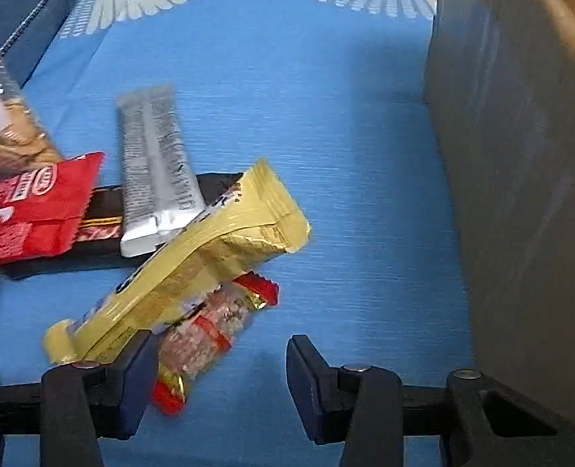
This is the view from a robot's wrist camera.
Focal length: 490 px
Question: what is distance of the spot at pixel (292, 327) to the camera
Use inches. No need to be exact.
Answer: 8 in

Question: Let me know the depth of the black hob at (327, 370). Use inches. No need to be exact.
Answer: black hob not found

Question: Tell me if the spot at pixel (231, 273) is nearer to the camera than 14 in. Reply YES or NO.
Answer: YES

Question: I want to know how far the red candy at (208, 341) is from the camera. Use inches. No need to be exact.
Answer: 7 in

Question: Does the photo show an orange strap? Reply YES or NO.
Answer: NO

